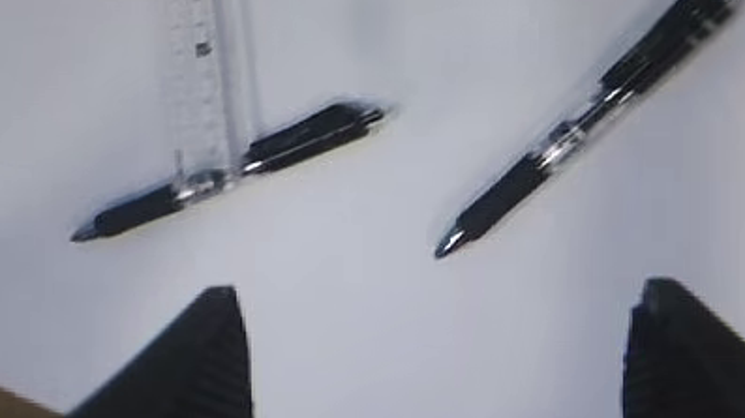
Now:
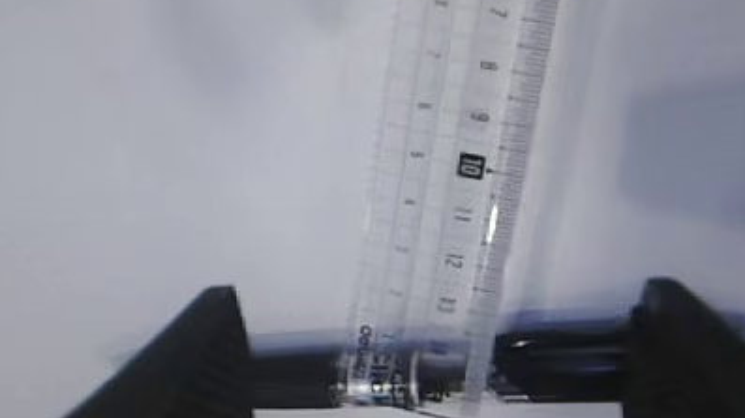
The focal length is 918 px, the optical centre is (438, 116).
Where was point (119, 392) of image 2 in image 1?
on the gripper
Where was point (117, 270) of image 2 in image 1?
[68, 175]
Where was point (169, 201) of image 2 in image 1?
[87, 127]
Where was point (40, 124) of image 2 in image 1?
[22, 105]
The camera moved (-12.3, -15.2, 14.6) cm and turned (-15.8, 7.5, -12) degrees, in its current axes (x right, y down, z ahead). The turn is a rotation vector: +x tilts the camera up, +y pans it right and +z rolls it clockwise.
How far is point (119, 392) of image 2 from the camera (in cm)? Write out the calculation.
Same point in image 1: it moves with the camera, so can't triangulate
Depth by eye ≈ 9.0 cm
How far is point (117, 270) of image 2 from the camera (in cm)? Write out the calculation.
Same point in image 1: (68, 175)
Lens distortion: small
With the camera's turn undone = (68, 175) rotated by (15.8, -7.5, 12) degrees = (-73, -185)
Disparity in y = -185 - 270 = -455 px
Pixels from centre = -185 - 116 = -301 px
Depth = (focal length · move down - pixels from centre · move ahead) / disparity = (918 · (-15.2) - (-301) · 14.6) / (-455) = (-13953.6 - (-4394.6)) / (-455) = -9559 / (-455) = 21.0 cm
